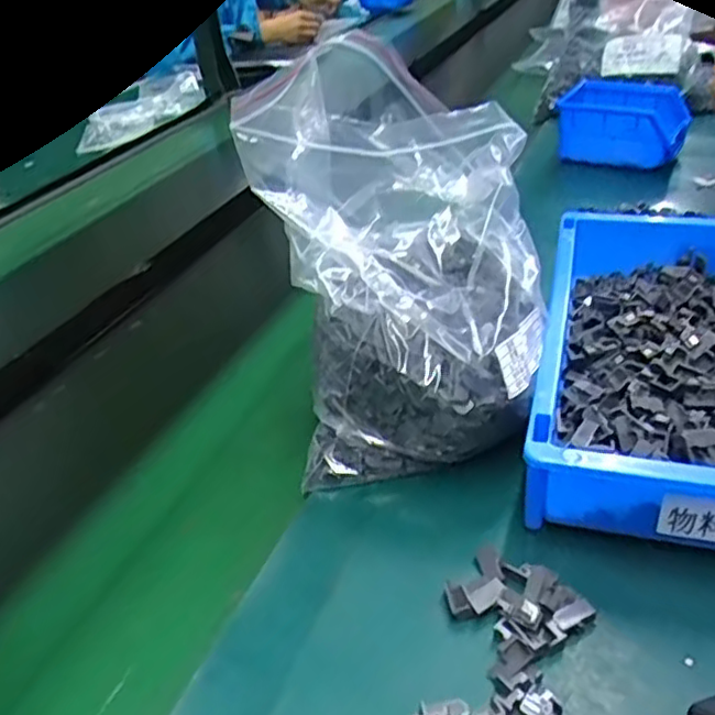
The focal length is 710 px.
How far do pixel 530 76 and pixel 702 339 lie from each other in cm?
90.4

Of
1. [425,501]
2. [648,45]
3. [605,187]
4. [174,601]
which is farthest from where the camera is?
[648,45]

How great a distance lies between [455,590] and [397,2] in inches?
84.40

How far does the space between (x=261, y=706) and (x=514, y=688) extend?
0.384 ft

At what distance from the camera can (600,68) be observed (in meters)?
0.982

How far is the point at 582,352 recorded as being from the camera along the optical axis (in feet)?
1.612

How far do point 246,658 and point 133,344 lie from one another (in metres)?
0.402

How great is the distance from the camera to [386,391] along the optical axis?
0.408 metres

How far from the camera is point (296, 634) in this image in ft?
1.201

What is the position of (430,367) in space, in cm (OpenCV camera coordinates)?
(4.0, 0.6, 39.2)

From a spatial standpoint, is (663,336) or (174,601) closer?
(174,601)

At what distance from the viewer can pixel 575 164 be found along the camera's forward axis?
0.855 meters

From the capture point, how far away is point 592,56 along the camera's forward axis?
39.74 inches

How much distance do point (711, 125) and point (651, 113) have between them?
0.075m

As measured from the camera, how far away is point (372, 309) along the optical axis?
1.333 feet

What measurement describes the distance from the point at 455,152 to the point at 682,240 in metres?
0.210

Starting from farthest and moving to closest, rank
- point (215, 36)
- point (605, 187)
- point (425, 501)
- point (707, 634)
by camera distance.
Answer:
point (215, 36), point (605, 187), point (425, 501), point (707, 634)

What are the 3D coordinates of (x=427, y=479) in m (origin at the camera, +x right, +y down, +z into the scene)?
(0.044, 0.077, 0.450)

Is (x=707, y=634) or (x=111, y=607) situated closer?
(x=707, y=634)

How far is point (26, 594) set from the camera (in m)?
0.413

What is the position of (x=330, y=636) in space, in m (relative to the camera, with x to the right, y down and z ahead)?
(-0.014, 0.144, 0.368)

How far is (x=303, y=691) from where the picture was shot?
1.126 feet

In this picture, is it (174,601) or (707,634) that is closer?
(707,634)
